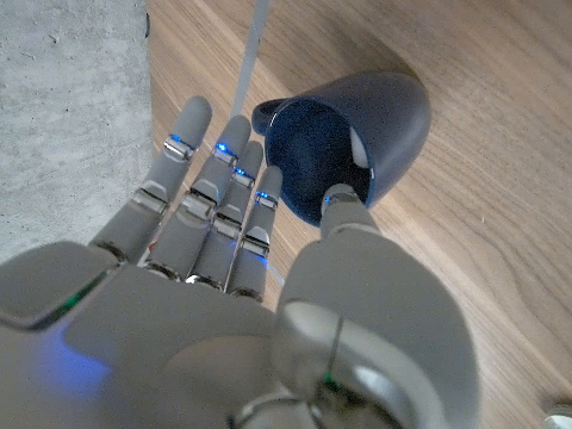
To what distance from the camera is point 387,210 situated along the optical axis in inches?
10.68

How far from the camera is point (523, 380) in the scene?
0.842 feet

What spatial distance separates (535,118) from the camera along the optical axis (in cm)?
17.9

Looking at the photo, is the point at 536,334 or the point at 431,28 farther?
the point at 536,334

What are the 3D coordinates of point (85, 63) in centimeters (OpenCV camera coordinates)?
(-31.3, -21.8, 37.6)

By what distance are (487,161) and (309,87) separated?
0.505 ft

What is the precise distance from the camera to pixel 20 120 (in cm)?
36.1

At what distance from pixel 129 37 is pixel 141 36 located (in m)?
0.020

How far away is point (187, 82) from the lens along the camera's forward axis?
39.7cm

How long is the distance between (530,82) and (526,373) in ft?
0.717

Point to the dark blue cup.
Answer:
[356,131]

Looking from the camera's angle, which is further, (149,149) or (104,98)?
(149,149)

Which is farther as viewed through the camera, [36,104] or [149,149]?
[149,149]

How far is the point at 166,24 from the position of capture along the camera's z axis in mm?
369

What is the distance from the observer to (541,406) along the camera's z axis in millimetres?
256

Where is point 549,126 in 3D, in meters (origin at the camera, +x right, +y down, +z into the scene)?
(0.149, -0.046, 0.177)

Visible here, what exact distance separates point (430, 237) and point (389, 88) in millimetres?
139

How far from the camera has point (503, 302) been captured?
23.8 centimetres
